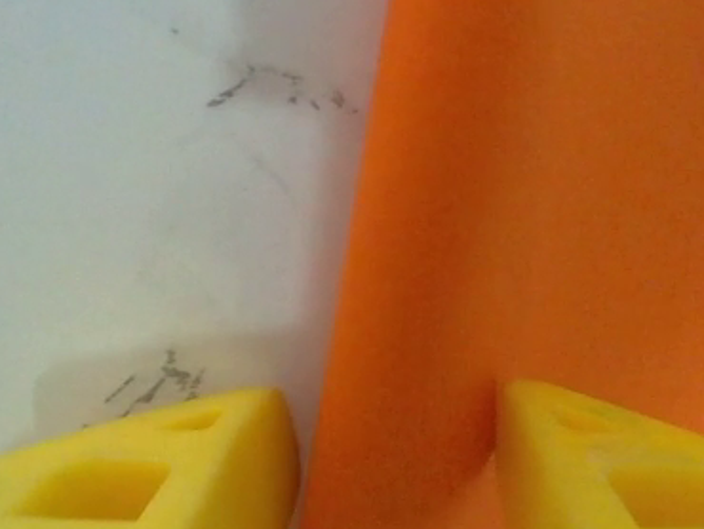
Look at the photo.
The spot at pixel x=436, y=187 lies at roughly 8.4cm from the camera.
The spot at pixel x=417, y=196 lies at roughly 8.4cm from the camera.
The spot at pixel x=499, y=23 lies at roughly 8.1cm from the camera.
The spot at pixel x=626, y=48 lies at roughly 9.0cm from the camera.
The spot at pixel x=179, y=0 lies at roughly 7.5cm from the camera.
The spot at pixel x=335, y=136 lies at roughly 8.4cm from the camera.
